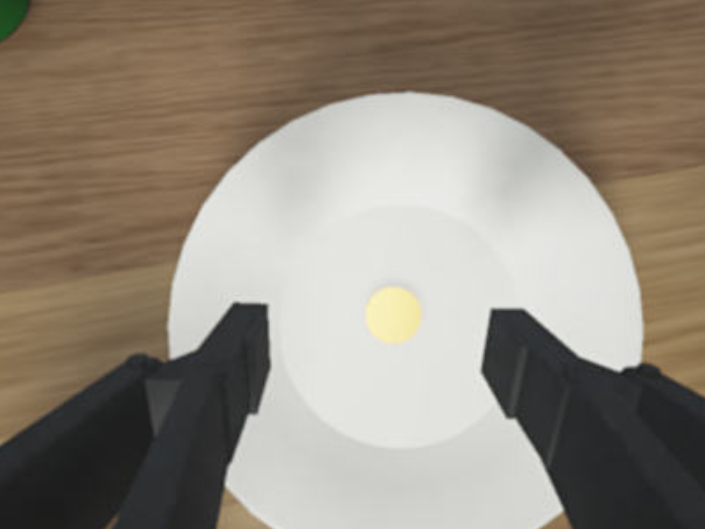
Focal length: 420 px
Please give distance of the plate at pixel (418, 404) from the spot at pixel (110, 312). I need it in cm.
14.5 centimetres
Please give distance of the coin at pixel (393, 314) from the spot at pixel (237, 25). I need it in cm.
15.2 centimetres
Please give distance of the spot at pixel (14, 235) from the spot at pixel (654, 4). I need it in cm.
31.7 centimetres
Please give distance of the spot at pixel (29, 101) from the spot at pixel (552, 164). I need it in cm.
23.3 centimetres
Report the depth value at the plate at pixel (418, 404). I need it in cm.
18.7 centimetres
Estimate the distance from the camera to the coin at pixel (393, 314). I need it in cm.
18.8 centimetres
